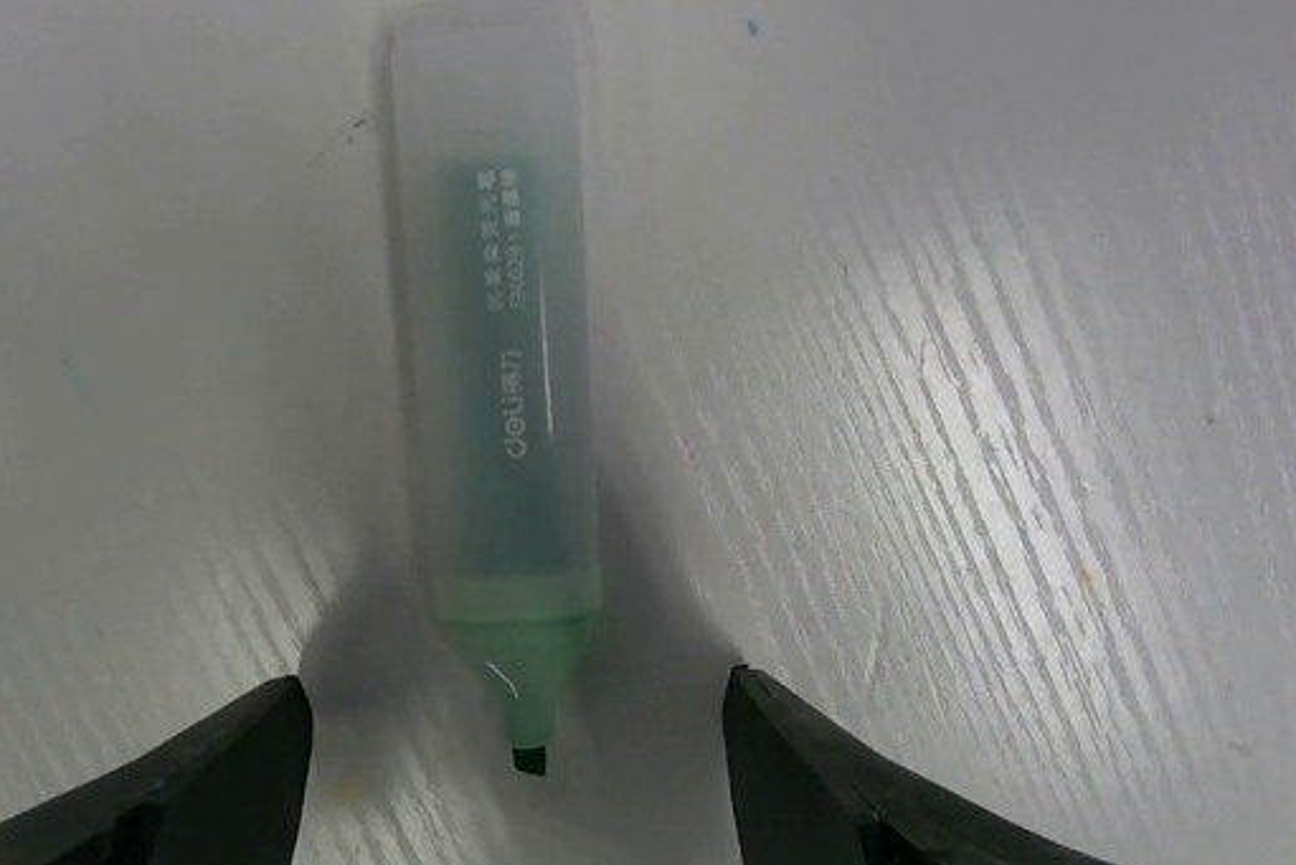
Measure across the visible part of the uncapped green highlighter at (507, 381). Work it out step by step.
Actual size: about 2.6 cm
Edge pixels: (402, 385), (589, 378)
Size in the image = sqrt((589 - 402)^2 + (385 - 378)^2) = 187 px
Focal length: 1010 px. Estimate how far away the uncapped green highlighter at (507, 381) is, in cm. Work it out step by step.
Distance from the camera = focal length * actual size / size in the image = 1010 * 2.6 / 187 = 14.0 cm
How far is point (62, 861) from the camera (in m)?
0.080
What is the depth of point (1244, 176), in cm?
13.1
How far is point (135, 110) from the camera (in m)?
0.136
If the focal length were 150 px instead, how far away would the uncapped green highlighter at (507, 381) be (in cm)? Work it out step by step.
Distance from the camera = focal length * actual size / size in the image = 150 * 2.6 / 187 = 2.1 cm
